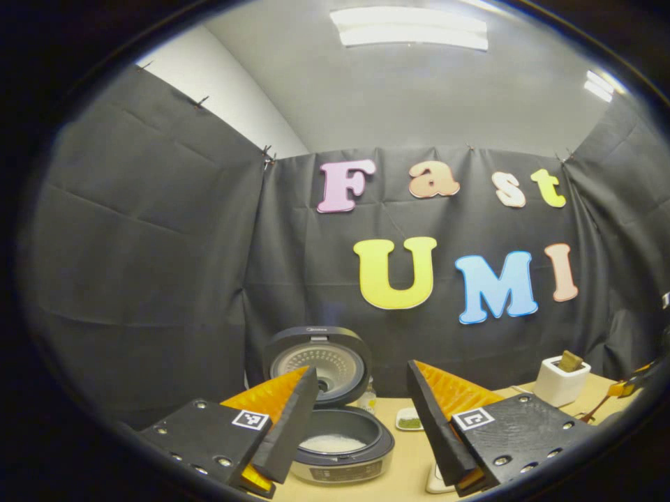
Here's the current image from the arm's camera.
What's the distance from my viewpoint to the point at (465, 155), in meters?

0.951 m

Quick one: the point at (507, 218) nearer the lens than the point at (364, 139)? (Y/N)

Y

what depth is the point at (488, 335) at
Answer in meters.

0.650 m

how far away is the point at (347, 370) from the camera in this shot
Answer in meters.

0.445 m

